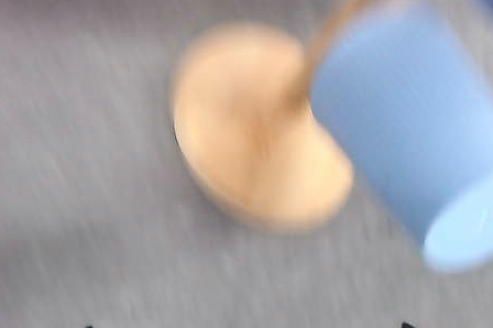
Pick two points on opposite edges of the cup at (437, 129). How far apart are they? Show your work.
Real size ≈ 7.0 cm
Edges: (369, 183), (491, 89)
Apparent size = √((491 - 369)² + (183 - 89)²) = 154 px
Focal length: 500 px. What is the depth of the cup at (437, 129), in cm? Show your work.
Distance from the camera = focal length × real size / apparent size = 500 × 7.0 / 154 = 22.7 cm
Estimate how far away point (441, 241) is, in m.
0.218
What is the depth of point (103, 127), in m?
0.337
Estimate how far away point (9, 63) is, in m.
0.325
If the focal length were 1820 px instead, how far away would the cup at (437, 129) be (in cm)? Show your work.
Distance from the camera = focal length × real size / apparent size = 1820 × 7.0 / 154 = 82.7 cm
